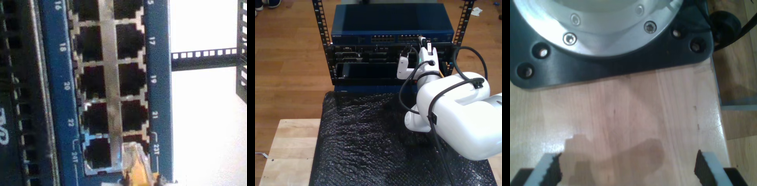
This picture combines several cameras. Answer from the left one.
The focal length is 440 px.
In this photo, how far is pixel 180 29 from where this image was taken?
177.1 cm

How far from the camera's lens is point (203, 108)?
8.919ft

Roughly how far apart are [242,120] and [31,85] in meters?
2.727

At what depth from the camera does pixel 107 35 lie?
5.89 inches

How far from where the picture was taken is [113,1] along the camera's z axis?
14.7cm

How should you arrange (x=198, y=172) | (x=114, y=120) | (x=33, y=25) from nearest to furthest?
1. (x=33, y=25)
2. (x=114, y=120)
3. (x=198, y=172)

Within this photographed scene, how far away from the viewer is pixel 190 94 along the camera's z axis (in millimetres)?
2689

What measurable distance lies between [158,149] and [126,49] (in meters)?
0.041

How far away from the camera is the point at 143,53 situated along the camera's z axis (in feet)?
0.502

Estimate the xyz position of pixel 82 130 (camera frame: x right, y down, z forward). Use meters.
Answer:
(-0.015, 0.014, 0.161)

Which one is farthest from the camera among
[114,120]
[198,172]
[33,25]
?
[198,172]

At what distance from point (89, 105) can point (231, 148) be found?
9.059 feet

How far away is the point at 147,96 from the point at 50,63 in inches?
1.43

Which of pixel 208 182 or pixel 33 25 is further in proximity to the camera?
pixel 208 182

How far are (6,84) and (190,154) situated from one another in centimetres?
273.2

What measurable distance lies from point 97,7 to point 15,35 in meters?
0.028

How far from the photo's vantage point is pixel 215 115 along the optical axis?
2.735 meters

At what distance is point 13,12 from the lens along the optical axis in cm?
13.6

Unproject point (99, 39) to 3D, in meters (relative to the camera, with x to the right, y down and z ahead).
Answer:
(-0.008, -0.018, 0.150)

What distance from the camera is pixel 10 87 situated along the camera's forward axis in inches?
5.62

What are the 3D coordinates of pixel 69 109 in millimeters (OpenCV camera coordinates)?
(-19, 6, 157)

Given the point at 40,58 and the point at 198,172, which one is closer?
the point at 40,58

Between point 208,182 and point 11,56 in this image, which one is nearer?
point 11,56
